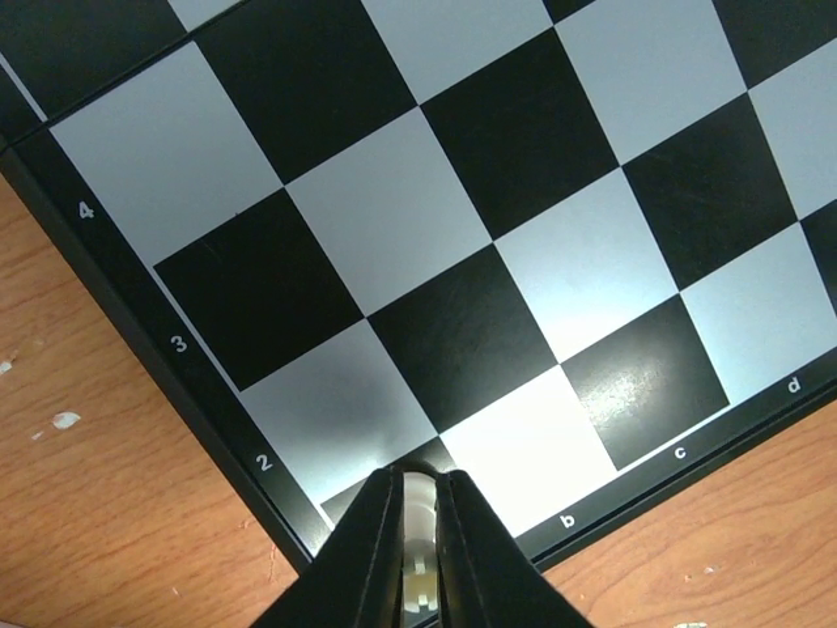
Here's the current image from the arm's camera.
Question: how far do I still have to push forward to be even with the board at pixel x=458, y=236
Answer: 3.3 centimetres

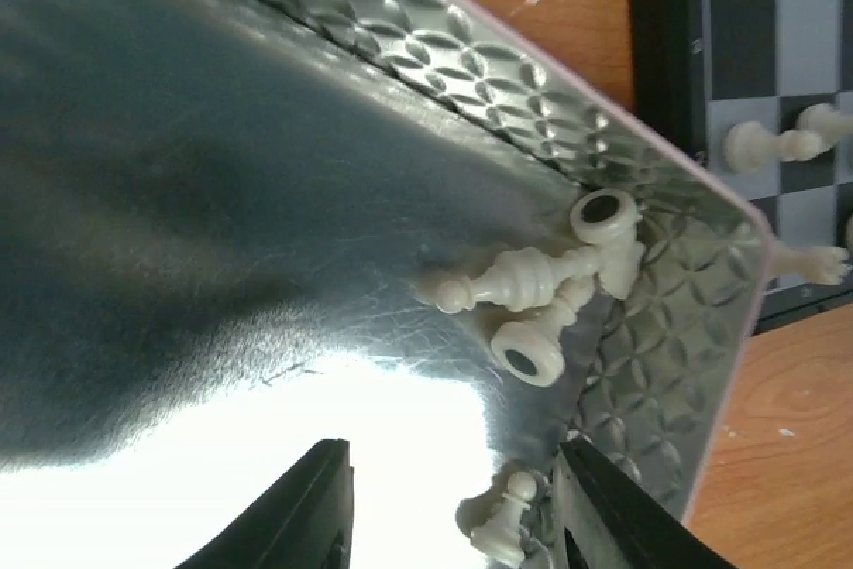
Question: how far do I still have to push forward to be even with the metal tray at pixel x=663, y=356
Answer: 5.5 centimetres

